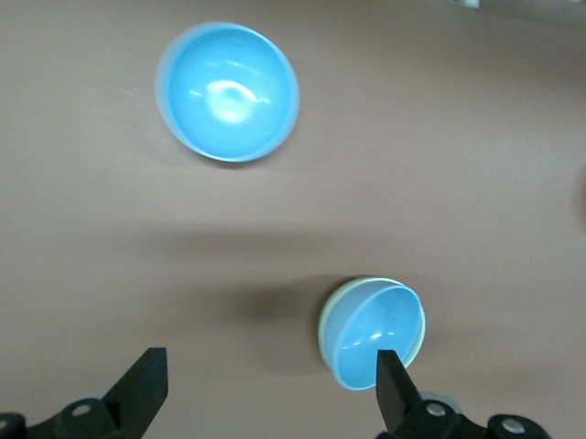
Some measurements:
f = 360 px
Determine the vertical component, in the gripper camera image, of the blue bowl @ [226, 87]'s offset from the gripper's pointing line.
1: up: 19.3 centimeters
2: down: 19.3 centimeters
1: up: 19.3 centimeters
Which way to the blue bowl @ [226, 87] from the tool tip, left or right?
1: right
2: left
2: left
I need the approach-axis distance from the fingertips to the blue bowl @ [226, 87].
1: 24.6 centimeters
2: 103.1 centimeters
3: 50.4 centimeters
1: 24.6 centimeters
